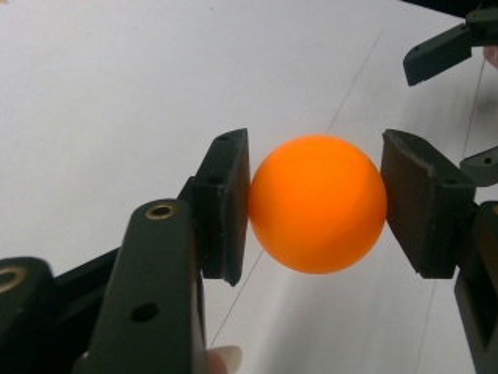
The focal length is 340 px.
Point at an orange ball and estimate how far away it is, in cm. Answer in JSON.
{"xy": [318, 201], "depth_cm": 9.8}
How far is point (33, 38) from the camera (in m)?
0.264
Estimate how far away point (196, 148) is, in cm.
21.7
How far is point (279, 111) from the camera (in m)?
0.245
